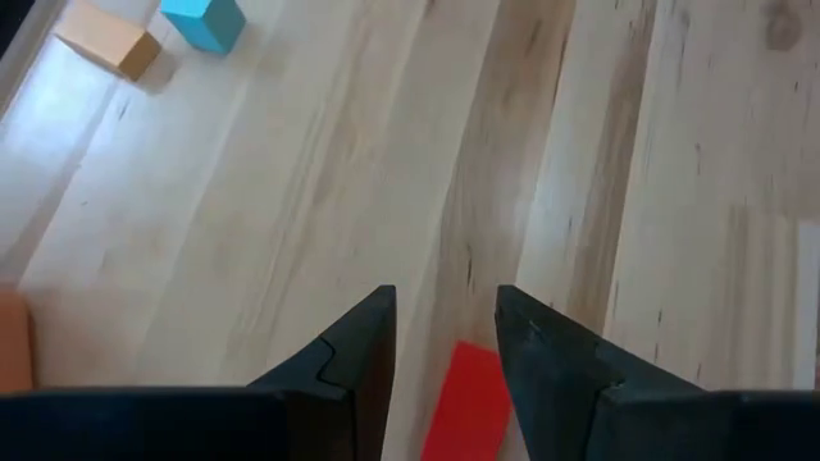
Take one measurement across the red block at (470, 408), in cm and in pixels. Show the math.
Real size ~ 3.2 cm
Edges: (438, 399), (509, 419)
Apparent size = sqrt((509 - 438)**2 + (419 - 399)**2) = 74 px
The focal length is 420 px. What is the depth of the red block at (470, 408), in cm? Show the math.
Distance from the camera = focal length * real size / apparent size = 420 * 3.2 / 74 = 18.2 cm
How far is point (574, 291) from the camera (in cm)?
20.2
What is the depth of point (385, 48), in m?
0.25
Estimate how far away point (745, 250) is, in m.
0.20
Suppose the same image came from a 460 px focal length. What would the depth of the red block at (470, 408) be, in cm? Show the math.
Distance from the camera = focal length * real size / apparent size = 460 * 3.2 / 74 = 19.9 cm
